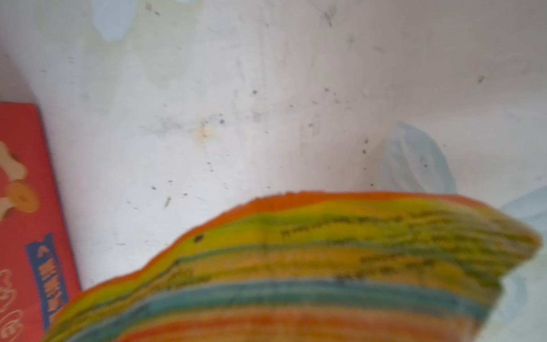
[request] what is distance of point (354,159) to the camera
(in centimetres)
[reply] ~14.7 centimetres.
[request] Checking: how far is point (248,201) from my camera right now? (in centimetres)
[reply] ~17.0 centimetres.
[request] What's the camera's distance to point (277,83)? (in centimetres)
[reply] ~15.3 centimetres.
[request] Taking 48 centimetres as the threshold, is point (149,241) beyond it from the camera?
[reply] No.
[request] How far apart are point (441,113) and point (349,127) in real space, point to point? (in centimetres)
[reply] ~4.3 centimetres.
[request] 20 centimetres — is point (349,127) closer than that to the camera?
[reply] Yes.
